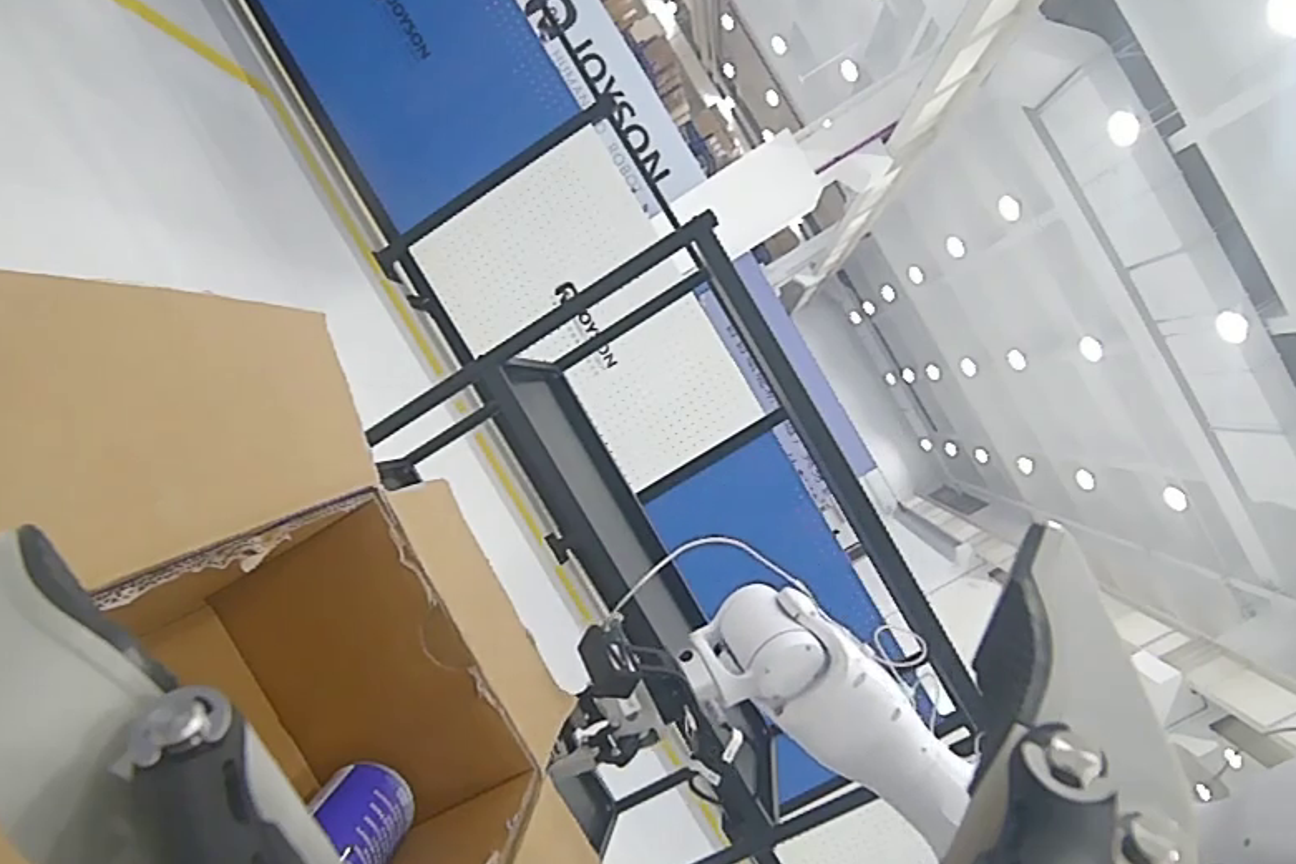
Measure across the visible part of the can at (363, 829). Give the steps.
Actual size ≈ 5.9 cm
Edges: (318, 794), (392, 851)
Size in the image = √((392 - 318)² + (851 - 794)²) = 93 px
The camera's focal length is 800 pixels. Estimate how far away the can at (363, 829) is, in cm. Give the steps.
Distance from the camera = focal length × actual size / size in the image = 800 × 5.9 / 93 = 50.8 cm
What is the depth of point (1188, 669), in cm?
615.5
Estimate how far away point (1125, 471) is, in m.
6.390
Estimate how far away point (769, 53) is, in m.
5.990
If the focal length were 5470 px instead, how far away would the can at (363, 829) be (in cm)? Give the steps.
Distance from the camera = focal length × actual size / size in the image = 5470 × 5.9 / 93 = 347.0 cm
